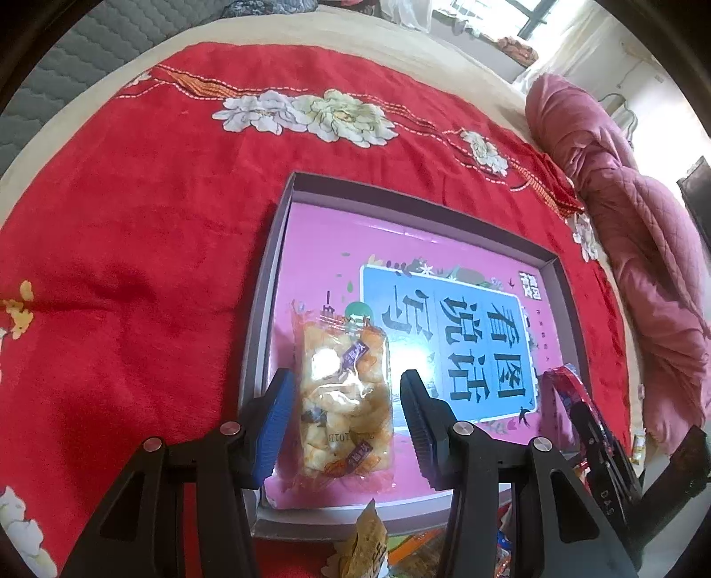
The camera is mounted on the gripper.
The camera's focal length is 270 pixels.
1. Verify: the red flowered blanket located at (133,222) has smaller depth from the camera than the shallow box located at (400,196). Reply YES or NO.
YES
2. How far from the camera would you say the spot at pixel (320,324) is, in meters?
That's 0.14 meters.
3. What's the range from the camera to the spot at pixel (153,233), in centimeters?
15 centimeters, roughly.
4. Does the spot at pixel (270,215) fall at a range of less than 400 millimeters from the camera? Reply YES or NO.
YES
